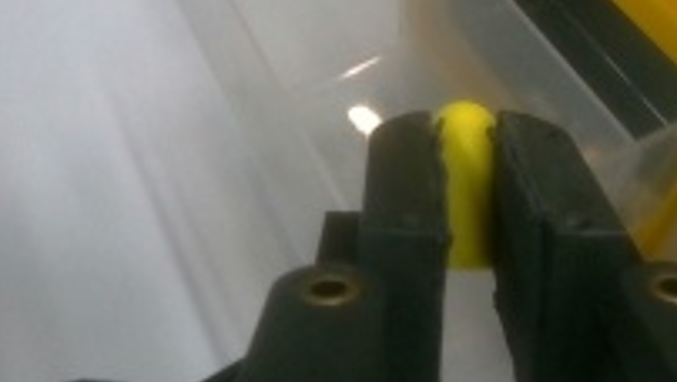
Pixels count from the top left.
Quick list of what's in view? black gripper fingers, small yellow object, clear plastic container, pale surface, yellow and black items at right
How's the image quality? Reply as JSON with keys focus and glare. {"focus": "soft, blurry", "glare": "bright reflections on the clear plastic"}
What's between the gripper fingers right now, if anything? small yellow object with a rounded end
What is the depth value of the spot at column 236, row 175? 0.286 m
depth of the spot at column 182, row 222 0.276 m
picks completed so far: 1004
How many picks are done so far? 1004 picks
What's the camera depth reading for the small yellow earplug seen at column 464, row 169? 0.095 m
How far is the small yellow earplug seen at column 464, row 169 to the spot at column 618, row 293? 0.031 m
